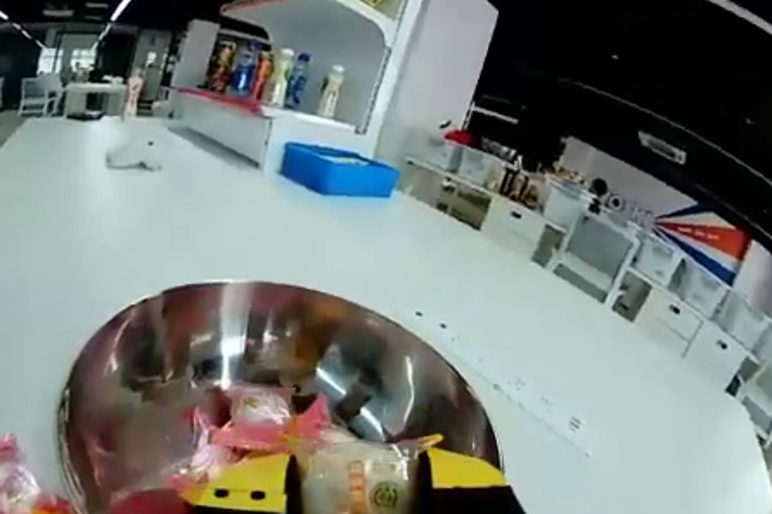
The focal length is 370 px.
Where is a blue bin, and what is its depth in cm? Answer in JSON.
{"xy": [312, 165], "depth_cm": 84.2}
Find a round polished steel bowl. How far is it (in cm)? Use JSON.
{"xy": [186, 345], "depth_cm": 18.7}
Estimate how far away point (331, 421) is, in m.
0.18
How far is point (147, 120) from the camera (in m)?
1.36
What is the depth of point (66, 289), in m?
0.28
